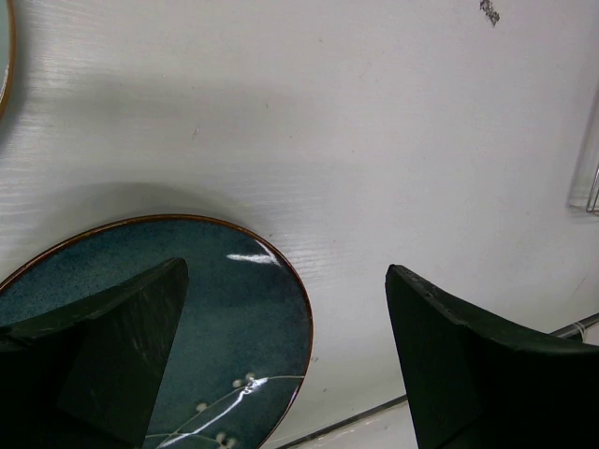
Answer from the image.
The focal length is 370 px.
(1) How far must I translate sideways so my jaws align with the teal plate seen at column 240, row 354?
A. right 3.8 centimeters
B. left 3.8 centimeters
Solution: B
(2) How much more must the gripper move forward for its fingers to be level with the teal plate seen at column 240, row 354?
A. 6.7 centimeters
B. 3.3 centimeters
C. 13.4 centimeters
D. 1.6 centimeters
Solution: D
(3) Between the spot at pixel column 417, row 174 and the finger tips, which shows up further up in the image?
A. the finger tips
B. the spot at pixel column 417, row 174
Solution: B
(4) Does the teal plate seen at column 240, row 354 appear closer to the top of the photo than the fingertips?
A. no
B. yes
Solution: A
